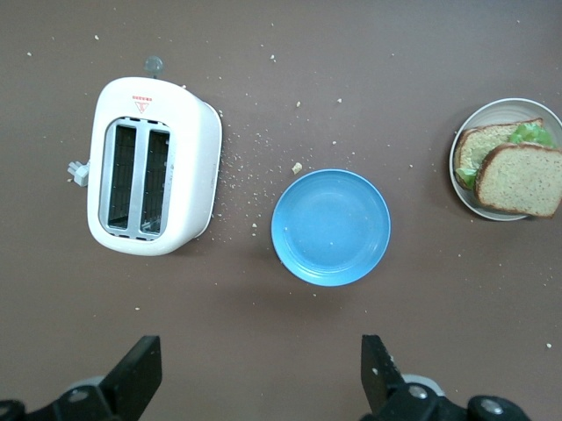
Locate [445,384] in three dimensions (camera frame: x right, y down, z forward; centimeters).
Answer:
(30.0, 31.8, 62.8)

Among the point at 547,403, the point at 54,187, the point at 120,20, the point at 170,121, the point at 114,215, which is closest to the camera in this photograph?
the point at 170,121

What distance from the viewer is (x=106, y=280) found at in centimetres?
60.2

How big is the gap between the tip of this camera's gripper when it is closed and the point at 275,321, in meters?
0.466

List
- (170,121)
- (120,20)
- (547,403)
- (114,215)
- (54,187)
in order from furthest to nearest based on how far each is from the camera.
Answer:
(547,403) > (54,187) > (120,20) > (114,215) > (170,121)

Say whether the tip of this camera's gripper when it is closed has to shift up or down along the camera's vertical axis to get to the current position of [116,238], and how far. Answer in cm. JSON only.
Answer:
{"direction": "up", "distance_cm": 3.2}

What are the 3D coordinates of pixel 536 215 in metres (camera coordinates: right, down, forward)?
(0.420, 0.002, 0.561)

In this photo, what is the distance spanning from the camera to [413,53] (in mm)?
550

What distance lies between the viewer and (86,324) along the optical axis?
0.613 m

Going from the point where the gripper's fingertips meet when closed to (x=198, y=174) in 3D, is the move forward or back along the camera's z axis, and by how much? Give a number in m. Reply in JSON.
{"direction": "forward", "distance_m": 0.281}

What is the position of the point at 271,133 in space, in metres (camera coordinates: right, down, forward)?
(-0.021, -0.134, 0.568)

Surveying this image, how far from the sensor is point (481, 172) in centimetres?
51.6

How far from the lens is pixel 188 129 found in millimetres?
412

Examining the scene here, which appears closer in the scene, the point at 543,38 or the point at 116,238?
the point at 116,238

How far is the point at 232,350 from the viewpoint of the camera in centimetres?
62.0

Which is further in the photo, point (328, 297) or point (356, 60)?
point (328, 297)

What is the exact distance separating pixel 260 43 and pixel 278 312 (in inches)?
18.07

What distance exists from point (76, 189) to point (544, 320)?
861mm

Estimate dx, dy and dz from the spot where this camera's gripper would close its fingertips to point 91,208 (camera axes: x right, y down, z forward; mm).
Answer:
(-230, -70, 258)

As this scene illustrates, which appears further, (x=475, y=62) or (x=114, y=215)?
(x=475, y=62)

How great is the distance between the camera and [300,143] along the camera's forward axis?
57.0 cm

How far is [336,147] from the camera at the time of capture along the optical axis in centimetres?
57.0

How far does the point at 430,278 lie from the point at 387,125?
0.278 meters

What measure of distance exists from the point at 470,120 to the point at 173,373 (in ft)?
2.241

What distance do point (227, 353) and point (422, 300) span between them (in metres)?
0.366

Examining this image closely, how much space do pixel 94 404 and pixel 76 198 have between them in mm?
576

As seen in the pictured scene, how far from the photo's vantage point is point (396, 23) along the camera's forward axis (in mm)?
544
